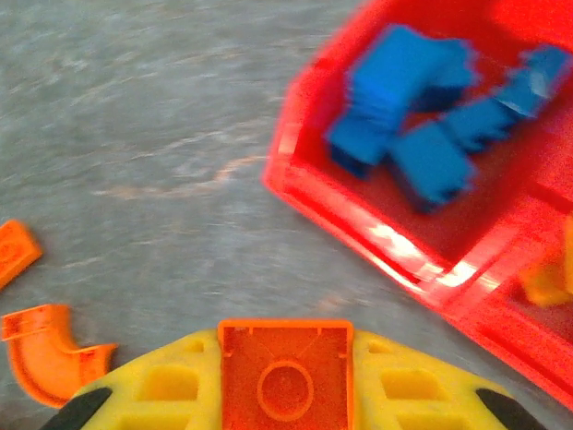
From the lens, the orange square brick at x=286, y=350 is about 9 cm away.
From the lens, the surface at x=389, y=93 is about 18 cm away.
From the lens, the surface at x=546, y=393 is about 19 cm away.
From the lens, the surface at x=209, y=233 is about 24 cm away.
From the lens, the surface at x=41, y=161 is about 28 cm away.
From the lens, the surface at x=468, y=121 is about 20 cm away.
